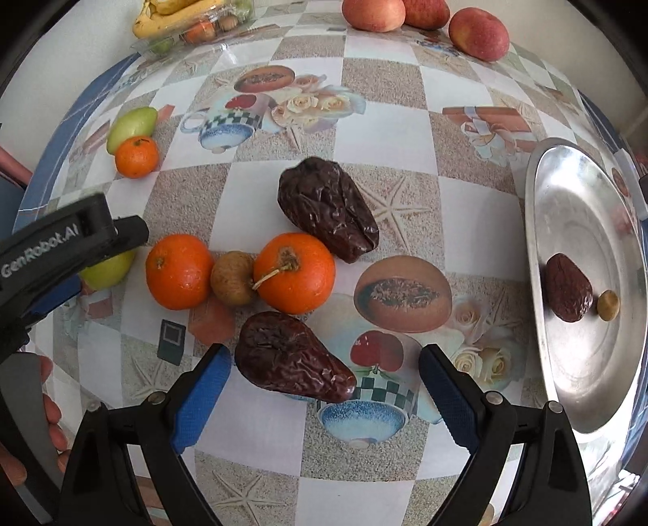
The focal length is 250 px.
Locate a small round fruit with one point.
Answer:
[608, 305]

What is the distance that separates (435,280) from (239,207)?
0.378 feet

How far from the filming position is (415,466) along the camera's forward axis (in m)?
0.101

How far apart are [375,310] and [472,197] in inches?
3.67

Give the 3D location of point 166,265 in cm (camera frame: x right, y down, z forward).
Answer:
(-7.1, -0.6, 9.7)

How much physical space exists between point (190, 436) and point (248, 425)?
0.175 ft

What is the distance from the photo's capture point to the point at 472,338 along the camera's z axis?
4.44 inches

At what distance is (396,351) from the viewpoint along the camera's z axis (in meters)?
0.114

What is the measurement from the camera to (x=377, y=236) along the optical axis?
11.2cm

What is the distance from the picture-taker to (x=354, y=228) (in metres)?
0.108

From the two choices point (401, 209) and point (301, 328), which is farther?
point (401, 209)

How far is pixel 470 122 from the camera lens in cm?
13.5

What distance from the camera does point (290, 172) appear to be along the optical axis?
105 millimetres

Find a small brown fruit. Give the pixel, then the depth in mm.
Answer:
[233,277], 104 mm

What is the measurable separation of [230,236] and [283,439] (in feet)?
0.371

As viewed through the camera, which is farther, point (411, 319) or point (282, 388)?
point (411, 319)

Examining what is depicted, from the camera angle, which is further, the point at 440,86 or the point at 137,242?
the point at 440,86

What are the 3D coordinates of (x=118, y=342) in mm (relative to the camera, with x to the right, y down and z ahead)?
(-138, 44, 122)

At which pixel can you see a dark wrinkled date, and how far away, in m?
(290, 356), 0.092 m

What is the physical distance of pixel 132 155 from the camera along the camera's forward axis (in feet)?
0.393

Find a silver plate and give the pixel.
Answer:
[583,364]
